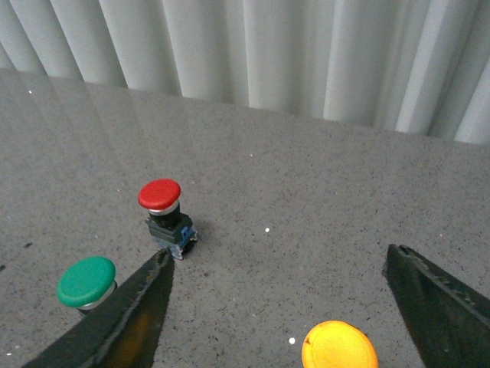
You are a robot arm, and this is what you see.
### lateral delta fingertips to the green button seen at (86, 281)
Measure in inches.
left by 4.5

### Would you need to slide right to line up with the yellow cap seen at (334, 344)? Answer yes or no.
Yes

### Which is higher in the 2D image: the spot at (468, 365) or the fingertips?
The fingertips

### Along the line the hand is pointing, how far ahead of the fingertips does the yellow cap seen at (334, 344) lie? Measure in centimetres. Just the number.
2.2

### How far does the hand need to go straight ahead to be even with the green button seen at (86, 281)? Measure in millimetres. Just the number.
66

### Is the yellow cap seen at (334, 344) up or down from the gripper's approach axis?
down

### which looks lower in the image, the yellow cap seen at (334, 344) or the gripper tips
The yellow cap seen at (334, 344)

